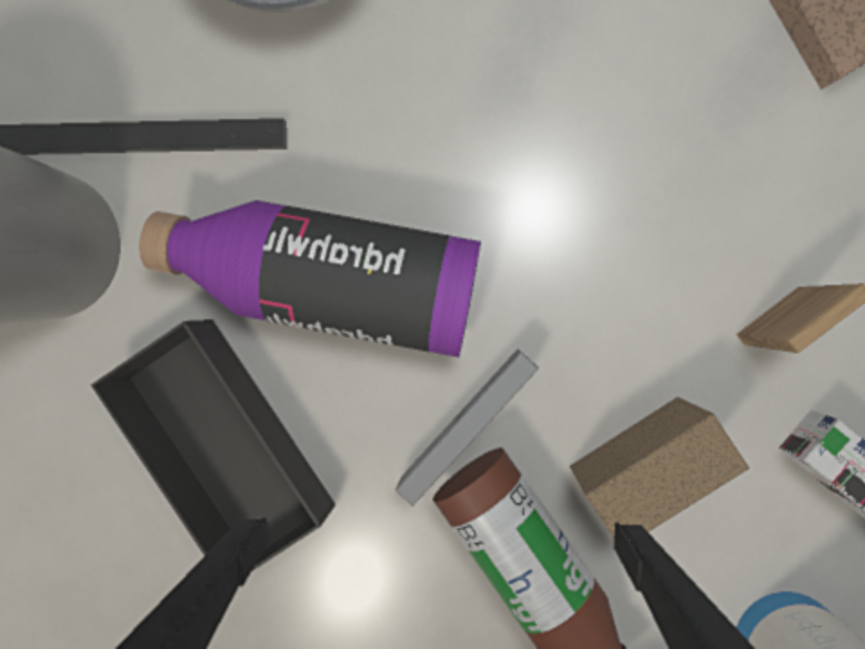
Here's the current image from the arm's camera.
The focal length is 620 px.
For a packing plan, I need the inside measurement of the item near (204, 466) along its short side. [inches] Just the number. 2.2
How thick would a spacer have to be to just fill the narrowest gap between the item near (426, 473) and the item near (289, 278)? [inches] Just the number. 0.8
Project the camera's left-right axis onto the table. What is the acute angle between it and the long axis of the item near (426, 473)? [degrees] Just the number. 48
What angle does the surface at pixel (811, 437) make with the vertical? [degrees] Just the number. 1
